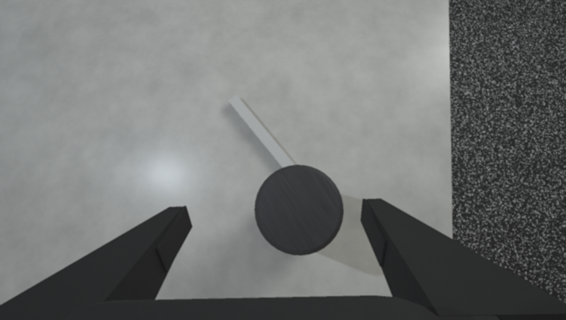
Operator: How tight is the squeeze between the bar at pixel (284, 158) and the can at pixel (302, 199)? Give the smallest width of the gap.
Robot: Approx. 1.7cm.
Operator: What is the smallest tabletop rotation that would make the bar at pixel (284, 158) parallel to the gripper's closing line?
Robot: Approx. 54°.
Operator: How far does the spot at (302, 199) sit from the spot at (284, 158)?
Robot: Approx. 11.9cm.
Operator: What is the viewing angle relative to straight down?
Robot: Approx. 15°.
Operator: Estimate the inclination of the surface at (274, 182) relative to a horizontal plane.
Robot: Approx. 1°.
